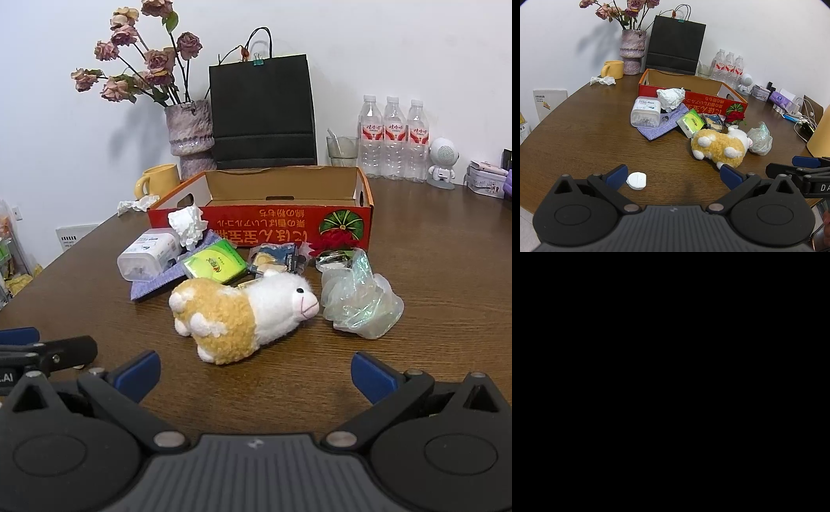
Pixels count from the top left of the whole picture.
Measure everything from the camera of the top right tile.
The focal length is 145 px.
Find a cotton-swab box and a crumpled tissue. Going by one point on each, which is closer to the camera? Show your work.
Cotton-swab box: at (646, 112), depth ≈ 30.1 cm
Crumpled tissue: at (671, 97), depth ≈ 33.9 cm
Comparison: 30.1 < 33.9
Answer: cotton-swab box
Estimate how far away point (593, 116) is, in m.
0.330
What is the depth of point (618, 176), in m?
0.115
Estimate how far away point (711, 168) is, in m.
0.258
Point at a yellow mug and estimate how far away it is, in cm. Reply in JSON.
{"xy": [613, 69], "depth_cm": 56.8}
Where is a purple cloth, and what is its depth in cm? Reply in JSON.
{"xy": [663, 124], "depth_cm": 31.8}
